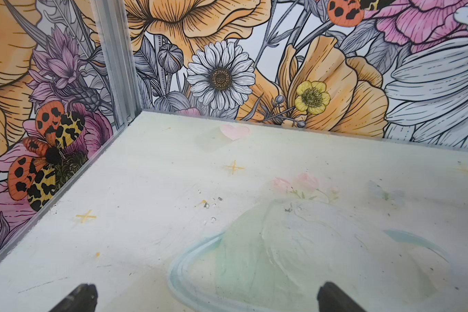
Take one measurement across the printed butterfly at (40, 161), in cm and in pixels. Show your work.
Actual size ≈ 12.8 cm
Opposite edges: (25, 197), (64, 109)
Apparent size = √((64 − 25)² + (197 − 109)²) = 96 px
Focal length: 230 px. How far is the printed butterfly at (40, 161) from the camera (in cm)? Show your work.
Depth = focal length × actual size ÷ apparent size = 230 × 12.8 ÷ 96 = 30.7 cm
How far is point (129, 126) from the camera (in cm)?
41.5
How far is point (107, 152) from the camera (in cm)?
35.7
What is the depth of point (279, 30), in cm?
36.9
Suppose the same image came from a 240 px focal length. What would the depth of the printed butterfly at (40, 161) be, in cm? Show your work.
Depth = focal length × actual size ÷ apparent size = 240 × 12.8 ÷ 96 = 32.0 cm
